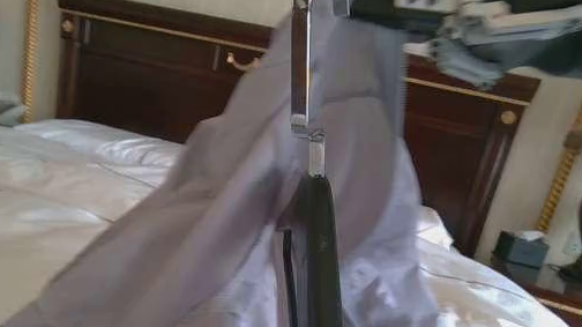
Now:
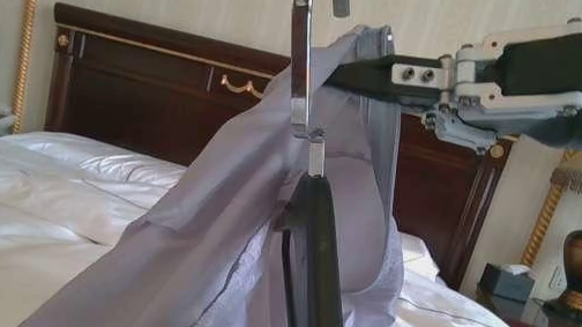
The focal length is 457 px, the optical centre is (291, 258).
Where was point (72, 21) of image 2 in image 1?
[75, 6]
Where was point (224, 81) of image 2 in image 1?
[230, 59]
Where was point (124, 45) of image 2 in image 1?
[128, 28]
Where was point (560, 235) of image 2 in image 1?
[575, 199]
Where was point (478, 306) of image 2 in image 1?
[493, 272]
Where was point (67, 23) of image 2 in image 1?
[71, 9]
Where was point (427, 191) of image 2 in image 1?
[439, 161]
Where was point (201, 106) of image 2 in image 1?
[208, 86]
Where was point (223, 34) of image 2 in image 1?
[227, 11]
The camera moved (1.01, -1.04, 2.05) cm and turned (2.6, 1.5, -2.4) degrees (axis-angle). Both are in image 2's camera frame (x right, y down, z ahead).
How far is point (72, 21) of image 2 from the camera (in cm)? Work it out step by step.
In image 1: (75, 6)
Lens distortion: small
With the camera's turn undone = (75, 6) rotated by (-2.6, -1.5, 2.4) degrees = (76, 21)
Shift in x = 76 - 72 = 4 px, too small to triangulate
Depth ≈ 192.1 cm
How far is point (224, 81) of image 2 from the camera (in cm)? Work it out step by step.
In image 1: (230, 59)
Lens distortion: small
With the camera's turn undone = (230, 59) rotated by (-2.6, -1.5, 2.4) degrees = (227, 80)
Shift in x = 227 - 224 = 3 px, too small to triangulate
Depth ≈ 182.9 cm
